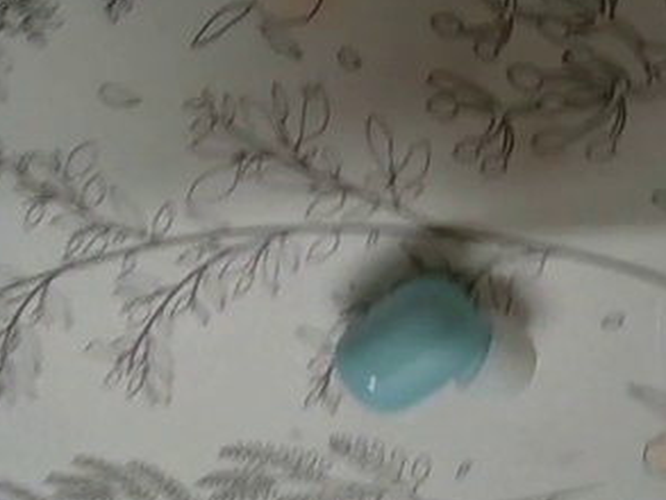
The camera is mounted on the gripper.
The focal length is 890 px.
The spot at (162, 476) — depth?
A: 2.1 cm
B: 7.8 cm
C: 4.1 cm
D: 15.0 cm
D: 15.0 cm
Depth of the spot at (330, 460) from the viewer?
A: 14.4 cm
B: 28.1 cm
A: 14.4 cm
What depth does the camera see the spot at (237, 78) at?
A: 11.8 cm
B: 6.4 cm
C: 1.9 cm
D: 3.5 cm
A: 11.8 cm
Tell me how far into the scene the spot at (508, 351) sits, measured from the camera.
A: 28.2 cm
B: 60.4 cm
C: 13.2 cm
C: 13.2 cm
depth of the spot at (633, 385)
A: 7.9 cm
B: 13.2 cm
B: 13.2 cm
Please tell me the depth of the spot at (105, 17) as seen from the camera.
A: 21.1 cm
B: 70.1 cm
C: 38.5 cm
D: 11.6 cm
D: 11.6 cm
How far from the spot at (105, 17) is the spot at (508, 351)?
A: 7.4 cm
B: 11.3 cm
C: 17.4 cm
A: 7.4 cm
